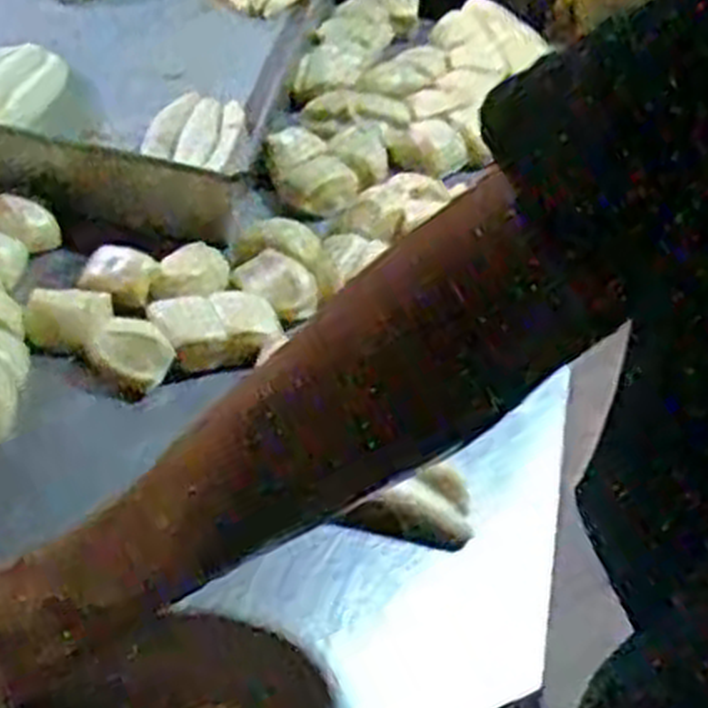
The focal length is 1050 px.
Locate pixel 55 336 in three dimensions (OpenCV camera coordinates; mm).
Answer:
(-168, -10, 577)

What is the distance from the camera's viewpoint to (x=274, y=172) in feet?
2.301

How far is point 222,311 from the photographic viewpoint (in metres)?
0.619

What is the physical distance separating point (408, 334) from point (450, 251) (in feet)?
0.111

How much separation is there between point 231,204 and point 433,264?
302 millimetres

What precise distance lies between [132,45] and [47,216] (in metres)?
0.285

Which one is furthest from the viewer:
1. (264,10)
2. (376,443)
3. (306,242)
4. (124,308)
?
(264,10)

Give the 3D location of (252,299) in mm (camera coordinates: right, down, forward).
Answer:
(-62, -33, 629)

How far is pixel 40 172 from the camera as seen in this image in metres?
0.637

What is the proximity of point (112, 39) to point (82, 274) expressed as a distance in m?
0.338

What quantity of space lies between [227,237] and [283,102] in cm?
16.5

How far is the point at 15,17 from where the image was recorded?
33.71 inches

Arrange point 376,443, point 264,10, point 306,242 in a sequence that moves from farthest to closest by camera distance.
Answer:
point 264,10, point 306,242, point 376,443

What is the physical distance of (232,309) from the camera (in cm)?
62.2

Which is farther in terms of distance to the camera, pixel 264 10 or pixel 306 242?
pixel 264 10

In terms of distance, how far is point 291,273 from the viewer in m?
0.650

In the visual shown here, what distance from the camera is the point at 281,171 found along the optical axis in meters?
0.706

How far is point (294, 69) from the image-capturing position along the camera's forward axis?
0.808 m

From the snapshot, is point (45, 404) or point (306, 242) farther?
point (306, 242)

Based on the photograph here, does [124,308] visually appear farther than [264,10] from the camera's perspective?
No

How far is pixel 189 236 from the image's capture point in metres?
0.656

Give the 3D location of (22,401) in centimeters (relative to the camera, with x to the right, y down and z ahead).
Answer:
(-17.8, 2.5, 54.5)

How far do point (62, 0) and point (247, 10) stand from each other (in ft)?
0.523
